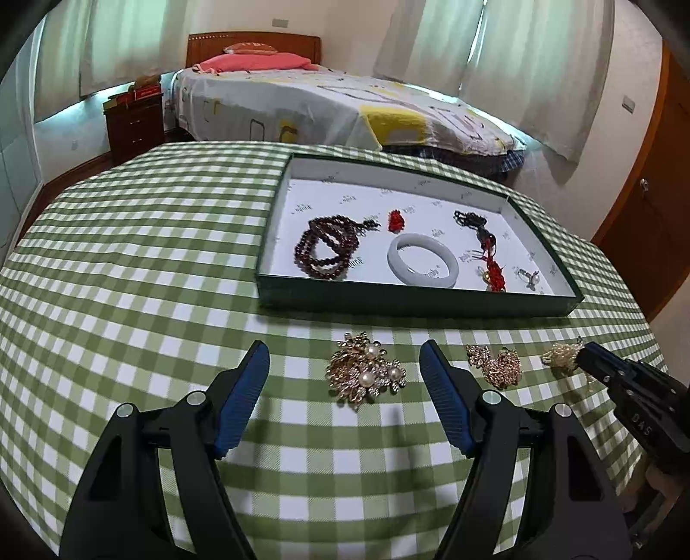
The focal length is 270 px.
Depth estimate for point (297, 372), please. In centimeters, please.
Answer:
15
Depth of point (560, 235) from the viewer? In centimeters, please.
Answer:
40
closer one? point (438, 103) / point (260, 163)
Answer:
point (260, 163)
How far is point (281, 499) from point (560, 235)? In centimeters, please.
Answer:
59
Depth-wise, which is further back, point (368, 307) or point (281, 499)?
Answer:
point (368, 307)
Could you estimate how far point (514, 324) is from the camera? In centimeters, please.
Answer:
21
